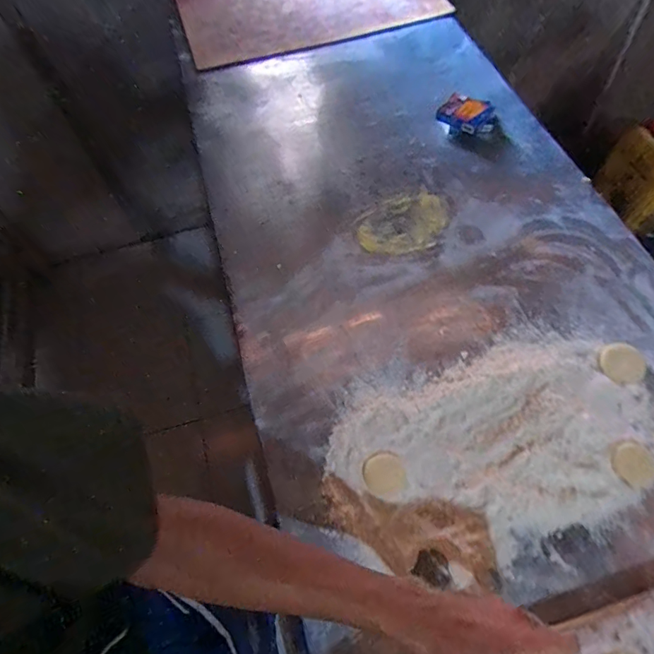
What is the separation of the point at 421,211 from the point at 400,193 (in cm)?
4.8

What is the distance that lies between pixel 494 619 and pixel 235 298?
0.49 metres

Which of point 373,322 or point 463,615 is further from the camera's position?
point 373,322

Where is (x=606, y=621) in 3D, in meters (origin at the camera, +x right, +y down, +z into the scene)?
(0.280, 0.294, 0.434)

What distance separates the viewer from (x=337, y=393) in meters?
0.58

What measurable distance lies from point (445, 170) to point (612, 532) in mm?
588

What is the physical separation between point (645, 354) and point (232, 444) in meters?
0.57

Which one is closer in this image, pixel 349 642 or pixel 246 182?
pixel 349 642

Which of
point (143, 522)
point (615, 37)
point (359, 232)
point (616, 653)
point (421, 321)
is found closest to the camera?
point (143, 522)

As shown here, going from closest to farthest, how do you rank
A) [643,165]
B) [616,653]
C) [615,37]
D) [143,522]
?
[143,522] → [616,653] → [643,165] → [615,37]

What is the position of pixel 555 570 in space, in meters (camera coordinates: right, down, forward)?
(0.251, 0.267, 0.475)

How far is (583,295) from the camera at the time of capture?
0.64 metres

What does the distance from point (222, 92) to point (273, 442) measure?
78.2 cm

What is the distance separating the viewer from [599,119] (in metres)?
1.90

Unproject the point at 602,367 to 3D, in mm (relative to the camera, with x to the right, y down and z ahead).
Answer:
(371, 55, 585)

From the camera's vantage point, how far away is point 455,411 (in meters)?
0.55

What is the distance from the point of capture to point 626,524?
49.4 cm

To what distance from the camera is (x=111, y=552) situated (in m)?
0.34

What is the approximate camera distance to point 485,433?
0.54 meters

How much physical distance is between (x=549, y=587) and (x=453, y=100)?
77.8cm

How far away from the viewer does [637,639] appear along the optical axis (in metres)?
0.42

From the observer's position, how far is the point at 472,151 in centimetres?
78.8

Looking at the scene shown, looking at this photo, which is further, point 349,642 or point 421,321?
point 421,321
